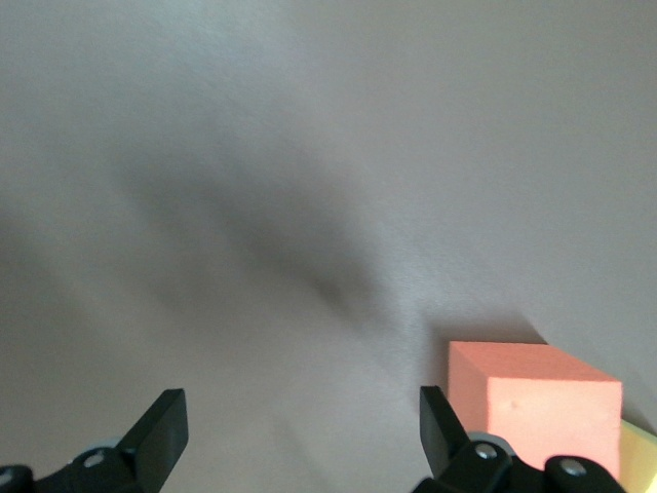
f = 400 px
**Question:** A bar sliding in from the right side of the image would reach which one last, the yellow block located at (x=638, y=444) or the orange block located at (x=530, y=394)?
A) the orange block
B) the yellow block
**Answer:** A

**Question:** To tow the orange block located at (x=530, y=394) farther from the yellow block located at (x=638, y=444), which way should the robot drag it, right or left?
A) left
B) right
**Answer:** A

